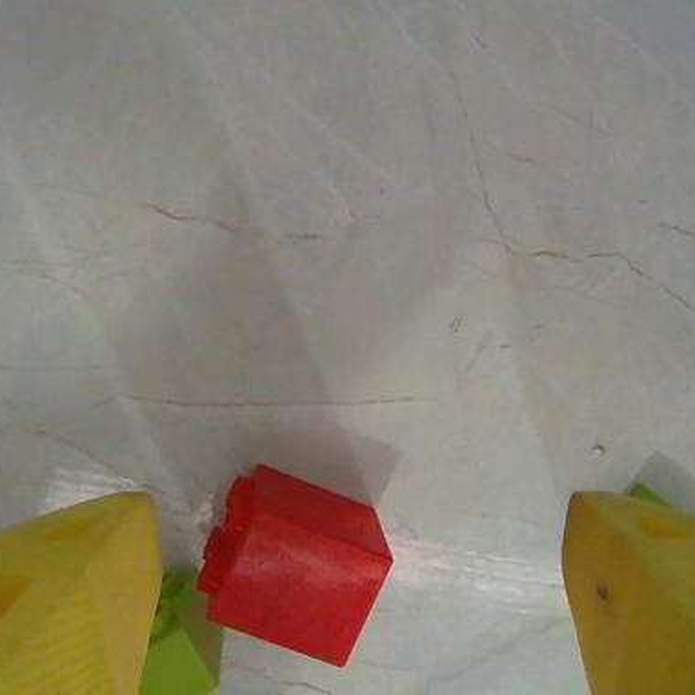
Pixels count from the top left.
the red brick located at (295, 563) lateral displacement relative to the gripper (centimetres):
1.6 to the left
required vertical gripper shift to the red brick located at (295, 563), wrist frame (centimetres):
7.5 down
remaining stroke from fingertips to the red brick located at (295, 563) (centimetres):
6.0
